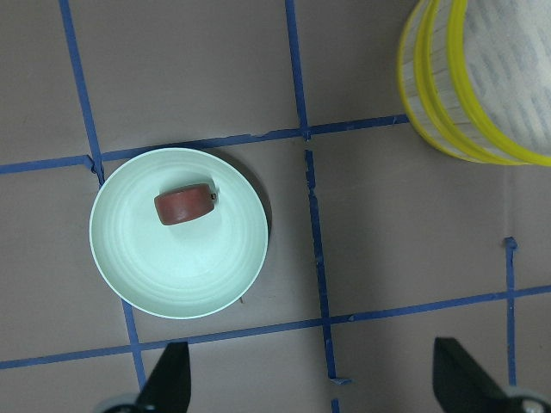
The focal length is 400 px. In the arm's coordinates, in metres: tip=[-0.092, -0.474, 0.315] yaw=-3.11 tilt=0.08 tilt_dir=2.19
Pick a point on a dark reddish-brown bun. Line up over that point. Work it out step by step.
Dark reddish-brown bun: pixel (183, 205)
Spot straight below the gripper: (275, 209)
Error right in the picture ≈ -0.101 m
Error up in the picture ≈ 0.014 m
Picture right, in the arm's axes = (cos(yaw), sin(yaw)) = (cos(-3.11), sin(-3.11)) = (-1.000, -0.032)
Picture up, in the arm's axes = (-sin(yaw), cos(yaw)) = (0.032, -1.000)
Move = error right · picture right + error up · picture up = -0.101 · (-1.000, -0.032) + 0.014 · (0.032, -1.000) = (0.101, -0.011) m
Target = tip + move = (-0.092, -0.474) + (0.101, -0.011) = (0.009, -0.485) m
Length of the move = √(0.101² + (-0.011)²) = 0.102 m
Already lined up (within 0.02 m)? 0.102 ≥ 0.02, so no
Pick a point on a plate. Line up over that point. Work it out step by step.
Plate: pixel (180, 280)
Spot straight below the gripper: (275, 209)
Error right in the picture ≈ -0.118 m
Error up in the picture ≈ -0.086 m
Picture right, in the arm's axes = (cos(yaw), sin(yaw)) = (cos(-3.11), sin(-3.11)) = (-1.000, -0.032)
Picture up, in the arm's axes = (-sin(yaw), cos(yaw)) = (0.032, -1.000)
Move = error right · picture right + error up · picture up = -0.118 · (-1.000, -0.032) + (-0.086) · (0.032, -1.000) = (0.115, 0.090) m
Target = tip + move = (-0.092, -0.474) + (0.115, 0.090) = (0.023, -0.384) m
Length of the move = √(0.115² + 0.090²) = 0.146 m
Already lined up (within 0.02 m)? 0.146 ≥ 0.02, so no
